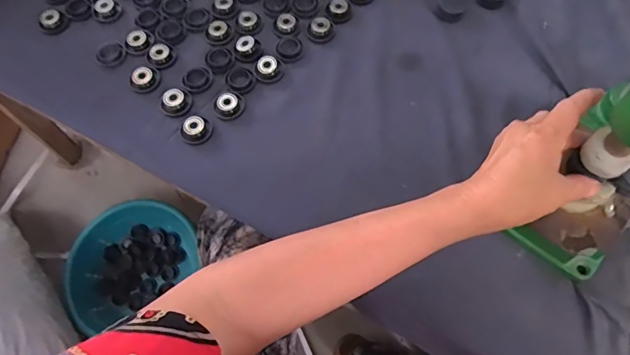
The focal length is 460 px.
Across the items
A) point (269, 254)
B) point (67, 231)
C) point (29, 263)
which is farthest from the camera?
point (67, 231)

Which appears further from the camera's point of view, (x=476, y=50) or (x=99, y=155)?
(x=99, y=155)

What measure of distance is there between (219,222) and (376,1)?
32.0 centimetres

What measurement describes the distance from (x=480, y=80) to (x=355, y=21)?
159mm

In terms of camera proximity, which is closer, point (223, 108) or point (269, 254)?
point (269, 254)

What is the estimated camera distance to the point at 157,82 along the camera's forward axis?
1.708ft

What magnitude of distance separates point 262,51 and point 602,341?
44.3cm

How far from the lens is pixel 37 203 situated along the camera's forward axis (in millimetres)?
998

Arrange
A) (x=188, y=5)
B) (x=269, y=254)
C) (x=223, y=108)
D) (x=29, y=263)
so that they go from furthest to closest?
(x=29, y=263) → (x=188, y=5) → (x=223, y=108) → (x=269, y=254)

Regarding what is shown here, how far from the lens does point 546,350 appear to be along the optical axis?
0.392 meters

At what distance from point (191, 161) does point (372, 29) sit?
10.02 inches

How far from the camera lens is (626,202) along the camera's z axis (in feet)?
1.342

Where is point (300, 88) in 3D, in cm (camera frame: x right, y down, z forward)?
(-1.5, -9.6, 50.8)

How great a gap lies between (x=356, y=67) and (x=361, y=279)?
0.834 feet

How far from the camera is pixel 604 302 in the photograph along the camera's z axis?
0.396m

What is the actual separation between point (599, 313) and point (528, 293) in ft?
0.194

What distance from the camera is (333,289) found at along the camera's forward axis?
1.167 ft

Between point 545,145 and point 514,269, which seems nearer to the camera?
point 545,145

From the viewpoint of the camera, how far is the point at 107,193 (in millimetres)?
1025

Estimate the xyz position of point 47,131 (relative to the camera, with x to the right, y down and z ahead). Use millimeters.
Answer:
(-517, -87, 916)

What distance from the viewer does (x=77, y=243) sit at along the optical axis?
0.878m

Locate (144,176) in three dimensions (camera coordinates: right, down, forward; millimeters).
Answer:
(-374, 0, 1027)

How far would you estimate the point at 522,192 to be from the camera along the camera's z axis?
35.1cm
